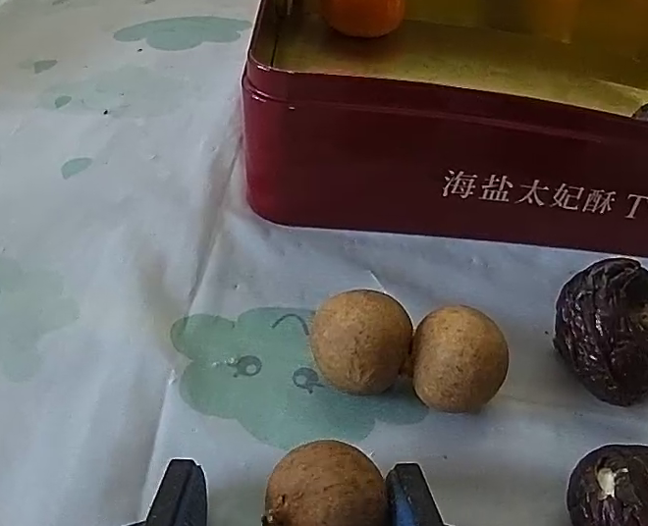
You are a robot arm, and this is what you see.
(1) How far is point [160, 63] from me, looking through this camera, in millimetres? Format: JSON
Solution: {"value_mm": 264}
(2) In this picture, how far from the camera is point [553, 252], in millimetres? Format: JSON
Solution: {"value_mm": 188}
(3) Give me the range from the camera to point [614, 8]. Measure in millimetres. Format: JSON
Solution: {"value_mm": 295}
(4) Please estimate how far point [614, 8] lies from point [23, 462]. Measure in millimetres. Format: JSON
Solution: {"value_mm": 350}
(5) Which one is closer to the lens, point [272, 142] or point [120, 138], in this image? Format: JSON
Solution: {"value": "point [272, 142]"}
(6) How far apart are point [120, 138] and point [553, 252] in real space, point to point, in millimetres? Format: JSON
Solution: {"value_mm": 160}
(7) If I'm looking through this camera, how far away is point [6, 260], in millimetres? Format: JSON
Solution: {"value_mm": 170}
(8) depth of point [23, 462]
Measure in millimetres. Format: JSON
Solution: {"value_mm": 123}
